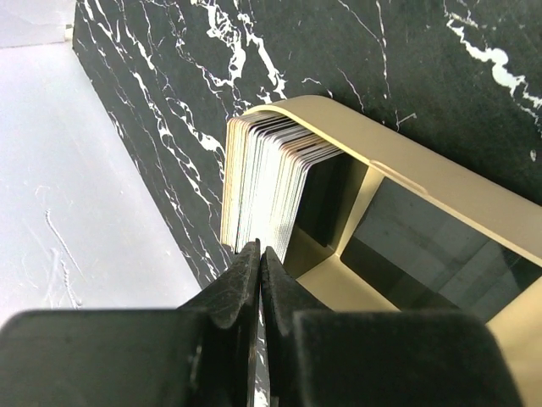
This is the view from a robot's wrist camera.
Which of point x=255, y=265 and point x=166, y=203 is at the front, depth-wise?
point x=255, y=265
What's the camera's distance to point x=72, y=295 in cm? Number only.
37.7
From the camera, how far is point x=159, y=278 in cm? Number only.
43.2
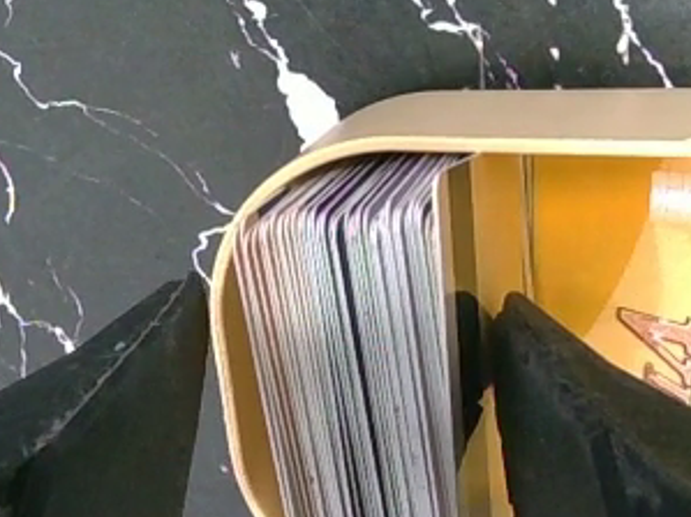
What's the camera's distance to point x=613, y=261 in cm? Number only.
17.9
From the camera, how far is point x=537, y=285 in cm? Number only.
18.7
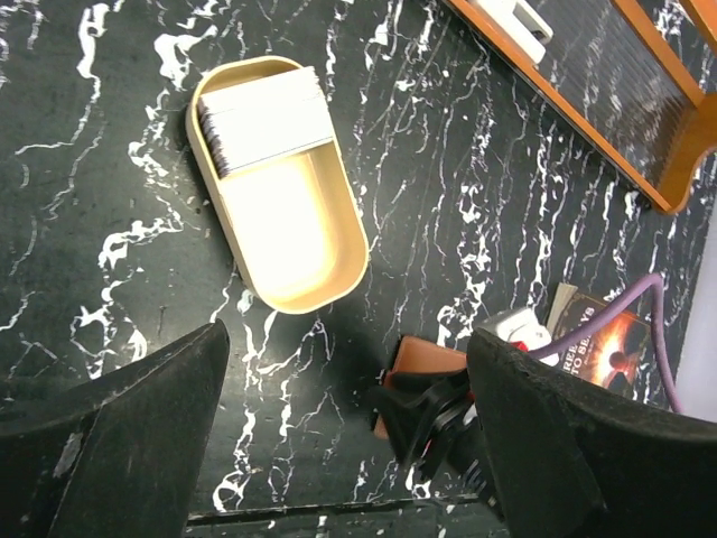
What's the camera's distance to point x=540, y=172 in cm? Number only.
52.2
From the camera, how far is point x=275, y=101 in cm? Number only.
30.1
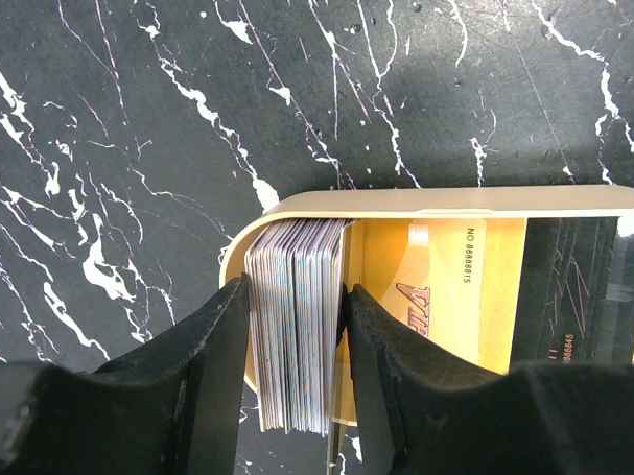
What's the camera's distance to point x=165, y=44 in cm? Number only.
19.2
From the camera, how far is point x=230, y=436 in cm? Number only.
10.2
